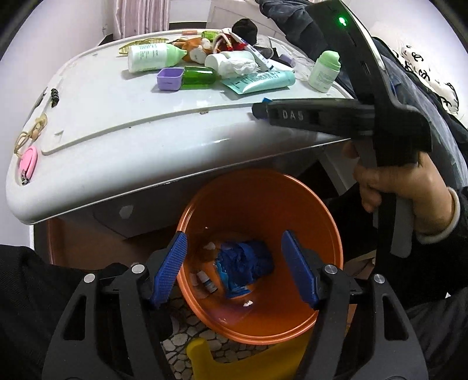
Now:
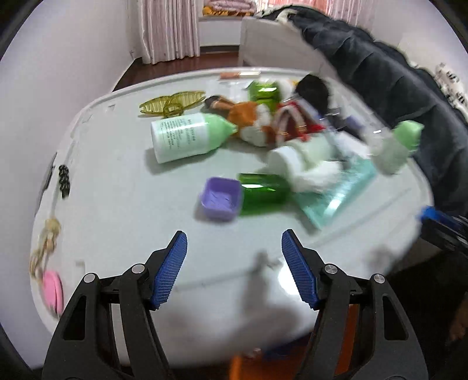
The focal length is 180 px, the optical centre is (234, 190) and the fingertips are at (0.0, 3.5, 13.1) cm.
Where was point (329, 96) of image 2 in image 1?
[254, 30]
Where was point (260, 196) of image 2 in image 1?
[196, 75]
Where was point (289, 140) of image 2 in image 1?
[220, 52]
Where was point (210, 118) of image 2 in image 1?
[169, 46]
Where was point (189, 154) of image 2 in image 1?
[153, 66]
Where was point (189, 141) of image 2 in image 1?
[153, 55]
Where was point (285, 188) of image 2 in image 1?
[216, 76]
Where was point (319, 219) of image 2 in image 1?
[240, 89]
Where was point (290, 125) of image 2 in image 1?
[221, 44]
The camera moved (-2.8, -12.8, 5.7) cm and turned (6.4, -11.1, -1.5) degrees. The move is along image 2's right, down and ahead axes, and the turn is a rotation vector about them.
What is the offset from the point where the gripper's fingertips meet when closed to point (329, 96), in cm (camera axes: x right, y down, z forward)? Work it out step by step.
Match in image 1: (254, 30)
Lens distortion: too large to triangulate
Estimated depth ≈ 16.7 cm
Right of the camera ≈ 11.0 cm
Down from the camera ≈ -10.9 cm
From the fingertips = (right, down, depth) − fingertips = (11.0, -10.9, 16.7) − (0.0, 3.5, 13.1) = (11.0, -14.4, 3.6) cm
If I closed now, would that point be between the fingertips? no
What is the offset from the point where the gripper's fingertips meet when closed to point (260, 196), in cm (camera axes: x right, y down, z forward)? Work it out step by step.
Match in image 1: (196, 75)
Lens distortion: too large to triangulate
Estimated depth ≈ 15.1 cm
Right of the camera = (x − centre x) × depth / focal length = (260 − 234) × 15.1 / 180 = 2.2 cm
Down from the camera = (y − centre y) × depth / focal length = (196 − 190) × 15.1 / 180 = 0.5 cm
From the fingertips = (right, down, depth) − fingertips = (2.2, 0.5, 15.1) − (0.0, 3.5, 13.1) = (2.2, -3.0, 2.0) cm
If I closed now, would that point be between the fingertips? no
